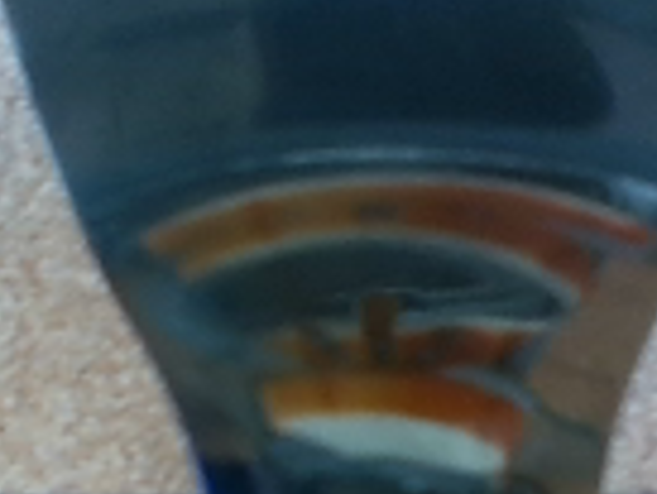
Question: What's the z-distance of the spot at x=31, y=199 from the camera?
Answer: 172 millimeters.

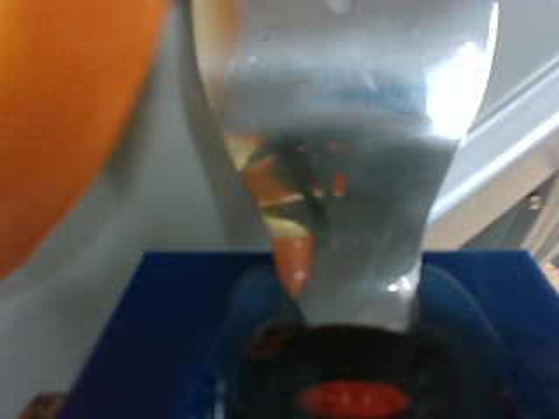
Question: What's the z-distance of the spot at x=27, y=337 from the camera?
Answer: 96 millimeters.

